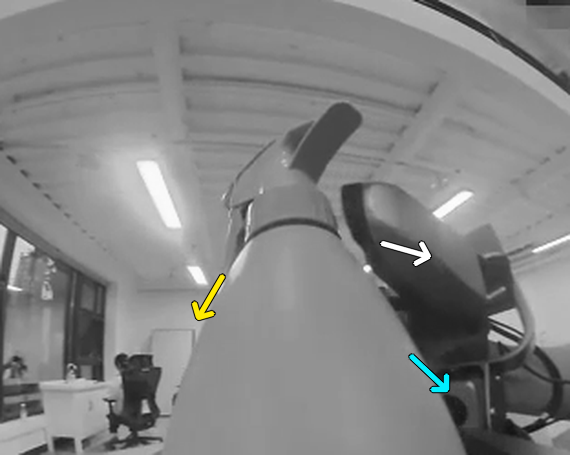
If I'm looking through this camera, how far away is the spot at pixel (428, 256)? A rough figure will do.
101 millimeters

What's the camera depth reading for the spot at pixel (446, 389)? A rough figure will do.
98 millimeters

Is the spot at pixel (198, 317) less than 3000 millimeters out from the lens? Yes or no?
no

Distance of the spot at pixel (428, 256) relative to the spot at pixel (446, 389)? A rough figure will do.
65 millimeters

